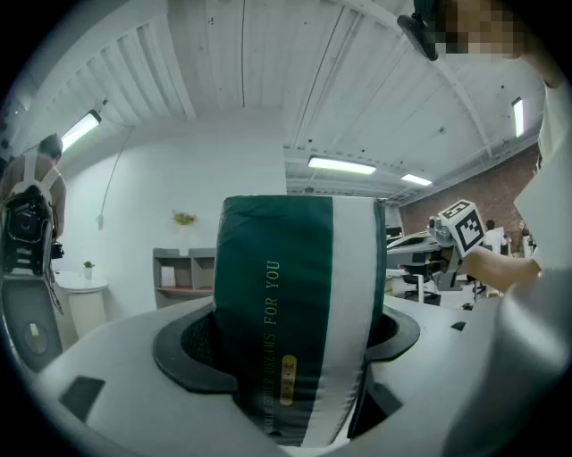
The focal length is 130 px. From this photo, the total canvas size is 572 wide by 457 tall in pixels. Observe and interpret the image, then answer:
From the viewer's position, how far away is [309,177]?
107.19 inches

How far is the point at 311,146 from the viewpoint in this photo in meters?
1.959

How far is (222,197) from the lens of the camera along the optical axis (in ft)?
3.173

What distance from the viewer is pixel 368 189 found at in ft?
11.522

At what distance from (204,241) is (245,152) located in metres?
0.827

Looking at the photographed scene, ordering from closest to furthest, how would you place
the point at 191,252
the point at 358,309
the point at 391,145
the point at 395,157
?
the point at 358,309
the point at 191,252
the point at 391,145
the point at 395,157

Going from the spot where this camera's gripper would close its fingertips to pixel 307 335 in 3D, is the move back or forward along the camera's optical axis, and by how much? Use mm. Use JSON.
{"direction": "back", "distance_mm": 40}

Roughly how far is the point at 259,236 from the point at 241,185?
3.473 ft

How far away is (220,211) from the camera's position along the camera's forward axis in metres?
0.946

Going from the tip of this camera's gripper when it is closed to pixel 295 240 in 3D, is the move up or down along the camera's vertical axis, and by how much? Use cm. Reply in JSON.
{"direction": "up", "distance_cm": 4.6}

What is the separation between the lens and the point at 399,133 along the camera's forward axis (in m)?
1.520

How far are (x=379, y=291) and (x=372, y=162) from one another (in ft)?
10.390

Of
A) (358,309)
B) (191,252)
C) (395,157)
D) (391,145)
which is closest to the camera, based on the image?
(358,309)

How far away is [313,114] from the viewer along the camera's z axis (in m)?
1.377

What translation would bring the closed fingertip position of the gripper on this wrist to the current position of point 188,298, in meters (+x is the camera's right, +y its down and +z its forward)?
(-0.717, 0.450, 0.659)

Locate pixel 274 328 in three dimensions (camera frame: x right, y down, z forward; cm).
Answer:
(-0.8, 6.1, 7.0)

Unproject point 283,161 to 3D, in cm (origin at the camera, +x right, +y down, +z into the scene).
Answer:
(-3.6, -60.2, 113.2)

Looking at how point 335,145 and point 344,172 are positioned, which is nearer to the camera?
point 335,145

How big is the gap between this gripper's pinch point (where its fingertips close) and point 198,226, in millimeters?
1033

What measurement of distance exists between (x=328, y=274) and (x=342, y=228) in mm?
28

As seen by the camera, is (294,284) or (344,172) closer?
(294,284)

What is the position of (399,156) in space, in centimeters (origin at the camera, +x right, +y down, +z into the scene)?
(230.5, -147.8, 210.4)

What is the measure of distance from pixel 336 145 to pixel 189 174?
2.084 metres

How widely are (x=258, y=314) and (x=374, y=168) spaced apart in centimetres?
258.9

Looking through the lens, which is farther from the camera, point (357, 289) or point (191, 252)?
point (191, 252)

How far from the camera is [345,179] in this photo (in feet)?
9.817

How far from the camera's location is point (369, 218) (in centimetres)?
7.7
